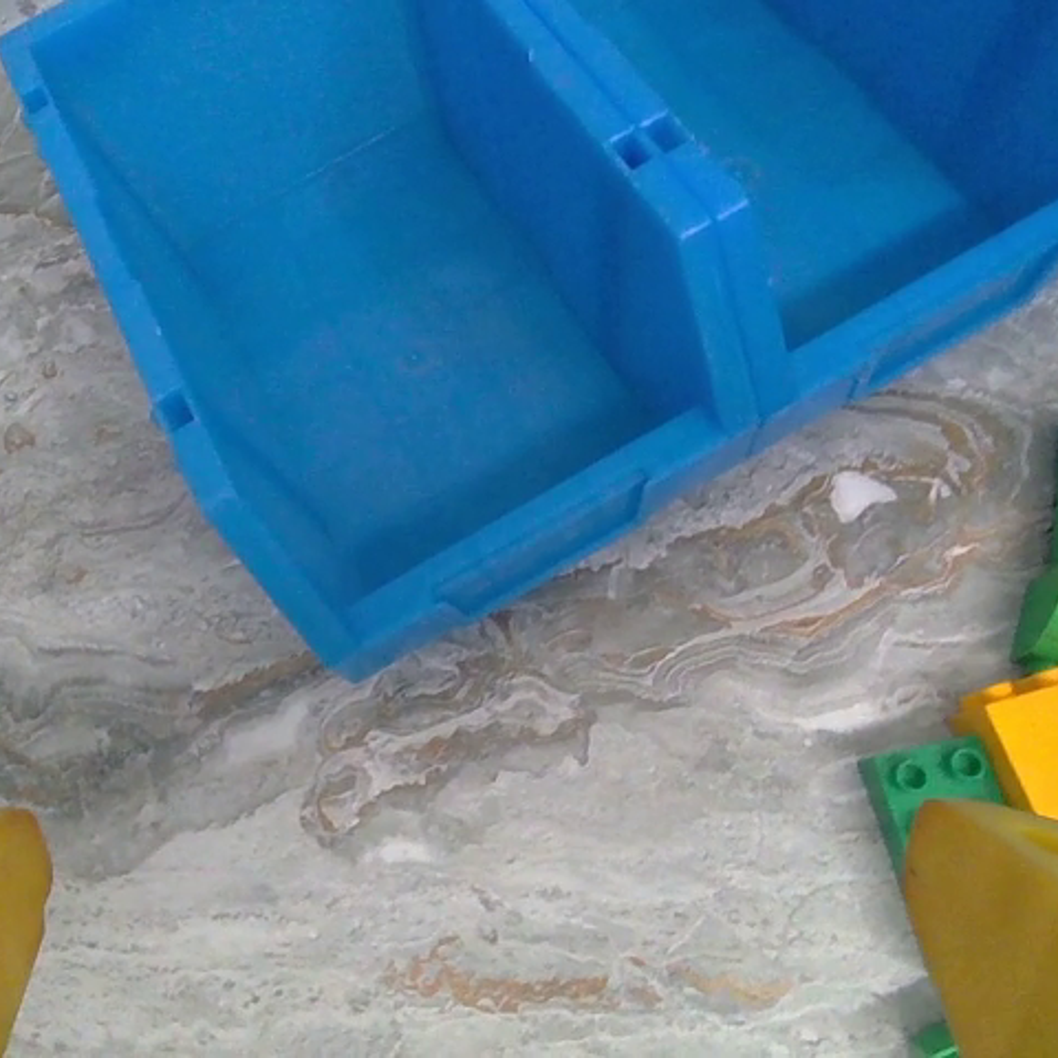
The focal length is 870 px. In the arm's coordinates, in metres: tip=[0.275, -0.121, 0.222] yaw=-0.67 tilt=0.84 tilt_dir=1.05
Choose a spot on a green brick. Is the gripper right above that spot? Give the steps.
Green brick: pixel (948, 770)
Where the gripper would land: (577, 870)
Error right in the picture ≈ 0.112 m
Error up in the picture ≈ 0.026 m
Picture right, in the arm's axes = (cos(yaw), sin(yaw)) = (cos(-0.67), sin(-0.67)) = (0.784, -0.621)
Picture up, in the arm's axes = (-sin(yaw), cos(yaw)) = (0.621, 0.784)
Move = error right × picture right + error up × picture up = 0.112 × (0.784, -0.621) + 0.026 × (0.621, 0.784) = (0.104, -0.049) m
New position = tip + move = (0.275, -0.121) + (0.104, -0.049) = (0.379, -0.170) m
Distance to move = √(0.104² + (-0.049)²) = 0.115 m
Lined up (within 0.02 m)? 0.115 ≥ 0.02, so no
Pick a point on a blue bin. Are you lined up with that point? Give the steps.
Blue bin: pixel (470, 276)
Where the gripper would land: (577, 870)
Error right in the picture ≈ -0.031 m
Error up in the picture ≈ 0.229 m
Picture right, in the arm's axes = (cos(yaw), sin(yaw)) = (cos(-0.67), sin(-0.67)) = (0.784, -0.621)
Picture up, in the arm's axes = (-sin(yaw), cos(yaw)) = (0.621, 0.784)
Move = error right × picture right + error up × picture up = -0.031 × (0.784, -0.621) + 0.229 × (0.621, 0.784) = (0.118, 0.199) m
New position = tip + move = (0.275, -0.121) + (0.118, 0.199) = (0.393, 0.078) m
Distance to move = √(0.118² + 0.199²) = 0.231 m
Lined up (within 0.02 m)? 0.231 ≥ 0.02, so no
